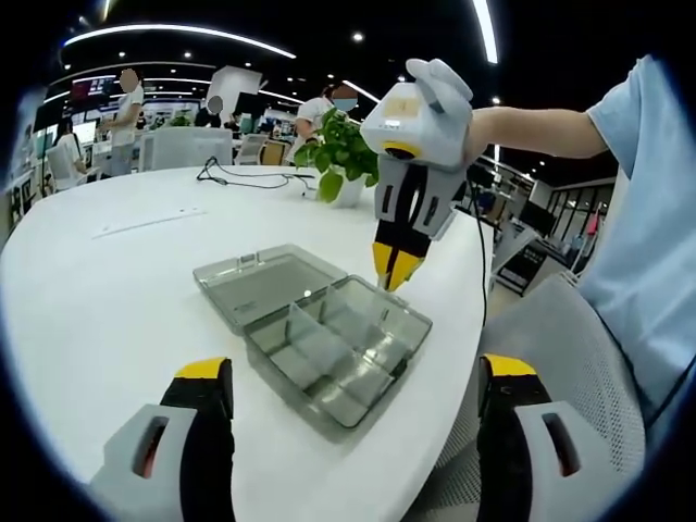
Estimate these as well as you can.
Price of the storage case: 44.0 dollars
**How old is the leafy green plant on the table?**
The photo can't tell me that.

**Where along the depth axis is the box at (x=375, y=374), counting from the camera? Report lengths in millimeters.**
Around 156 mm.

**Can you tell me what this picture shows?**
A see-through compartment box lies open on a white table in a busy office, while a person holds a white gripper with yellow-and-black tips over it and another gripper's jaws frame the bottom of the view.

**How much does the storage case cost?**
44.0 dollars

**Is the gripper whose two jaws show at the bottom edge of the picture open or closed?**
It is open, with its two jaws spread wide apart.

